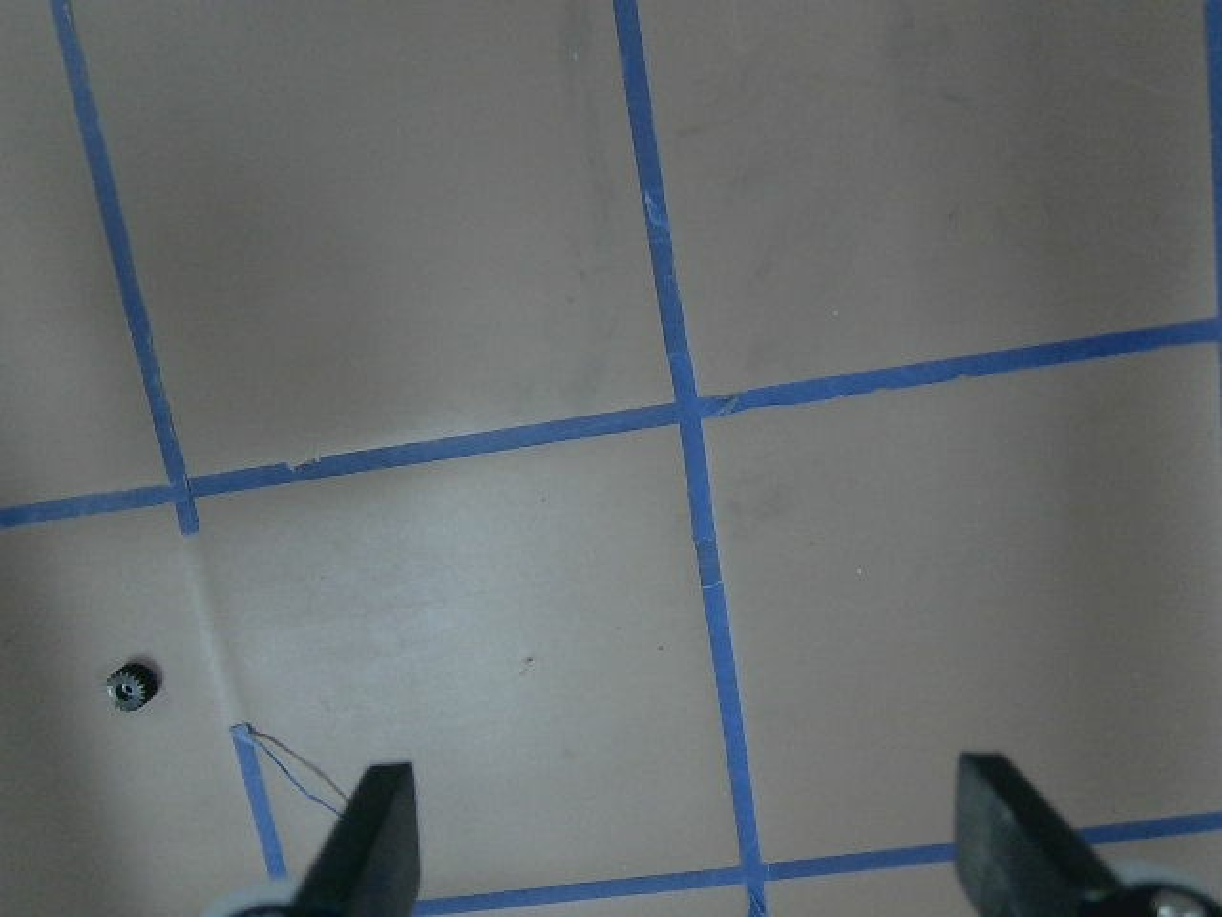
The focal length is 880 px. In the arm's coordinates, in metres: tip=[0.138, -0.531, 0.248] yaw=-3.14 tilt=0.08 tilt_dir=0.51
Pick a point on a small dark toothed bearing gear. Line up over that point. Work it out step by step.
Small dark toothed bearing gear: at (134, 686)
Where the gripper would land: (680, 511)
Gap right in the picture: about -0.272 m
Gap up in the picture: about -0.090 m
Picture right, in the arm's axes = (cos(yaw), sin(yaw)) = (cos(-3.14), sin(-3.14)) = (-1.000, -0.002)
Picture up, in the arm's axes = (-sin(yaw), cos(yaw)) = (0.002, -1.000)
Move = gap right * picture right + gap up * picture up = -0.272 * (-1.000, -0.002) + (-0.090) * (0.002, -1.000) = (0.272, 0.091) m
New position = tip + move = (0.138, -0.531) + (0.272, 0.091) = (0.410, -0.440) m
Distance to move = sqrt(0.272^2 + 0.091^2) = 0.287 m
Lined up already (within 0.02 m)? 0.287 >= 0.02, so no
